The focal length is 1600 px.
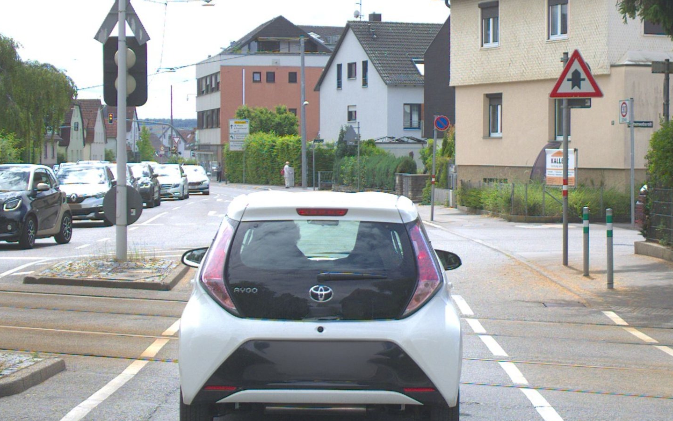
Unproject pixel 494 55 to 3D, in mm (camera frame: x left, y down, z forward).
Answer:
(-4935, -4809, 49911)

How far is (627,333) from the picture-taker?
16235 millimetres

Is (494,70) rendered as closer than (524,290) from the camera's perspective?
No

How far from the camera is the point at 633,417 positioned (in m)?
10.8

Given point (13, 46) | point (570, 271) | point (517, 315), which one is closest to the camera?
point (517, 315)

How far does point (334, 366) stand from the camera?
28.2ft

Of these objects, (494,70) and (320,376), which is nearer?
(320,376)

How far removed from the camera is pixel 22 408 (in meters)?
10.5

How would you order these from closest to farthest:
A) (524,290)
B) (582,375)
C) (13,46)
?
(582,375) → (524,290) → (13,46)

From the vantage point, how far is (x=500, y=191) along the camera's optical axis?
45681 mm

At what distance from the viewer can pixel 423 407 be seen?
854cm

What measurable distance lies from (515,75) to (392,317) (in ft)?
134

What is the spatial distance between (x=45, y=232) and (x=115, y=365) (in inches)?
628

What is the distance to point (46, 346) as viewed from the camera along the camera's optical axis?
14377mm

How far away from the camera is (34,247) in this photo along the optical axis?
29.0 m

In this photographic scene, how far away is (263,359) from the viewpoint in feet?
27.8

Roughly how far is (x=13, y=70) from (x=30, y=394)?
57.1m

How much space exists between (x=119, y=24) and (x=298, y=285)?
15.1m

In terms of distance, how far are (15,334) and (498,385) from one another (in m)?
5.19

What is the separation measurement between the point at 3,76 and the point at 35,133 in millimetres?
4292

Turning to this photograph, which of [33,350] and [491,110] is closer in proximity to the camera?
[33,350]

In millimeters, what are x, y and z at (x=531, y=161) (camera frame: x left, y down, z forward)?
(-5852, -1482, 48168)

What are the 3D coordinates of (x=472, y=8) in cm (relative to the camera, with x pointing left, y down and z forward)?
(-435, -641, 5117)
